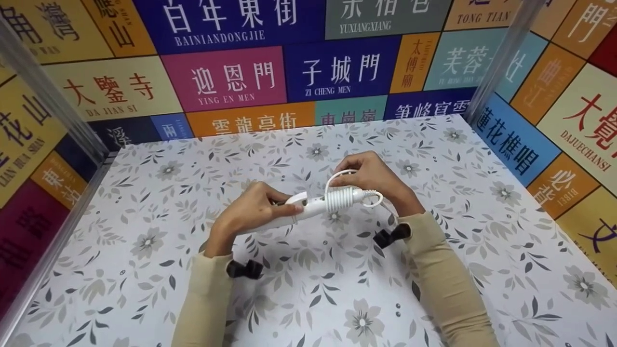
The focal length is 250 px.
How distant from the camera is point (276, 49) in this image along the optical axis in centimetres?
65.9

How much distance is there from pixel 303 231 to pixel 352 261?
0.402 feet

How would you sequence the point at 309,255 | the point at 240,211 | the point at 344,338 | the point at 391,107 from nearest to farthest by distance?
the point at 240,211, the point at 344,338, the point at 309,255, the point at 391,107

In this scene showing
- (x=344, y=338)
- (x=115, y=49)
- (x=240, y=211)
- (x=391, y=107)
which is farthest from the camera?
(x=391, y=107)

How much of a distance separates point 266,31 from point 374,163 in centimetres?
43.0

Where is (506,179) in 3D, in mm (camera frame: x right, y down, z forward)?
(532, 6, 663)

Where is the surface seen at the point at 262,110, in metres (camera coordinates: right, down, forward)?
(-0.125, -0.206, 0.785)

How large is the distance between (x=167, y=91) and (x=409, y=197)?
0.68 m

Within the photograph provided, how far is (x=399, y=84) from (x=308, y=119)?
291 mm

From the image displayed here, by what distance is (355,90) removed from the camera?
2.519 feet

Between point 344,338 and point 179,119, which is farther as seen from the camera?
point 179,119

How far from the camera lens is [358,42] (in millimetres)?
667

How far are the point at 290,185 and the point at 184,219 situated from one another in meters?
0.27

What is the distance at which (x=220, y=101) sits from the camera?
747 millimetres

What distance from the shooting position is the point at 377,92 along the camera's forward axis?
30.51 inches

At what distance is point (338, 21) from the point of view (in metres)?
0.62

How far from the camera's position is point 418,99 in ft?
2.67

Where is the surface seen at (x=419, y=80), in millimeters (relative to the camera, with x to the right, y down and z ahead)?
(353, -291, 764)

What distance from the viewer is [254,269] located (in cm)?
41.6

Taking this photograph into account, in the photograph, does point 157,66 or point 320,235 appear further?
point 157,66

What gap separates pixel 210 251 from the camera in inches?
14.95

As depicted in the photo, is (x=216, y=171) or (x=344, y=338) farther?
(x=216, y=171)

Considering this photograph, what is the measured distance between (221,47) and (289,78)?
7.51 inches
